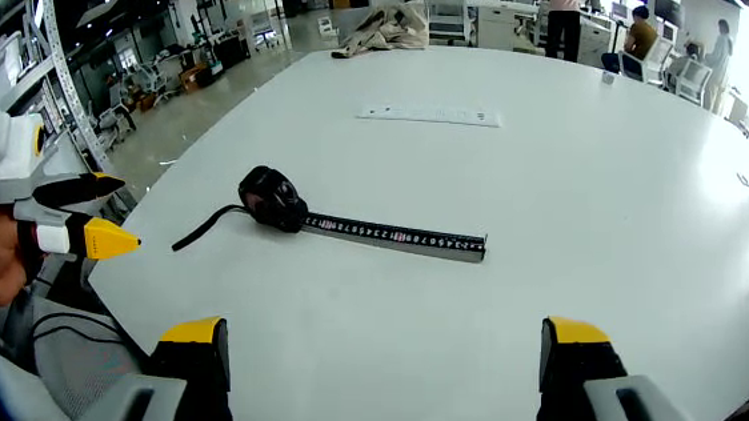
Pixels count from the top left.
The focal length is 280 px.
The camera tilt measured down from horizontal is 47 degrees.
